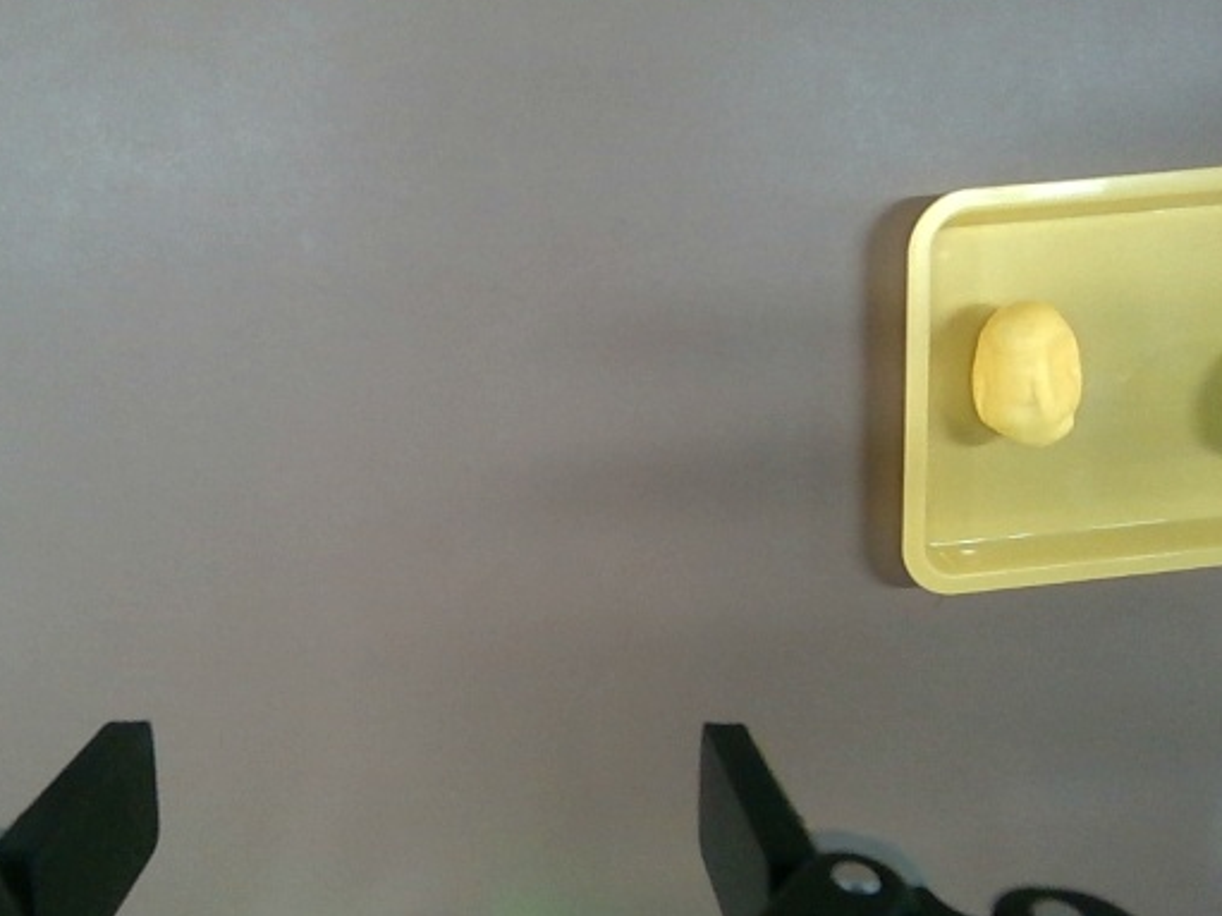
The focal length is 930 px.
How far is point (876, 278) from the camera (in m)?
0.589
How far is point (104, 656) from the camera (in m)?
0.625
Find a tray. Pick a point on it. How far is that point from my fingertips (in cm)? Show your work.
Where the fingertips would meet: pixel (429, 784), depth ≈ 16.4 cm
Tray: pixel (1137, 257), depth ≈ 59.3 cm
Forward = object depth - fingertip depth = 59.3 - 16.4 = 42.9 cm
Right of the fingertips ≈ 42.9 cm
Down from the fingertips ≈ -17.6 cm
Distance = √(forward² + right² + down²) = √(42.9² + 42.9² + (-17.6)²) = 63.2 cm
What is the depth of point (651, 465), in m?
0.610
